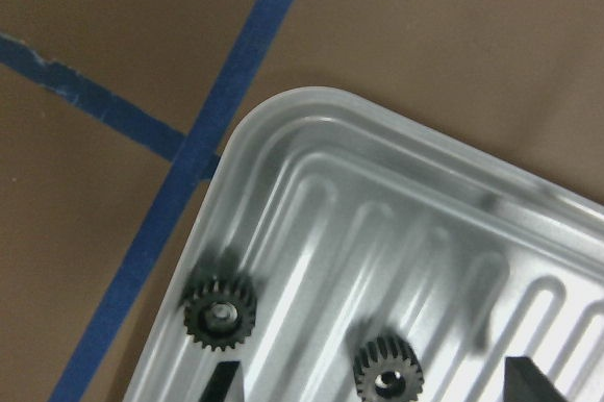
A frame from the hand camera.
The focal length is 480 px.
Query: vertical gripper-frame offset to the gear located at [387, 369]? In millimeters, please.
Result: 7 up
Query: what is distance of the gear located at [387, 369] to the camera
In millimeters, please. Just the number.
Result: 148
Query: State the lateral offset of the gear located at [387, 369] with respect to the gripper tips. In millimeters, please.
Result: 4 to the right
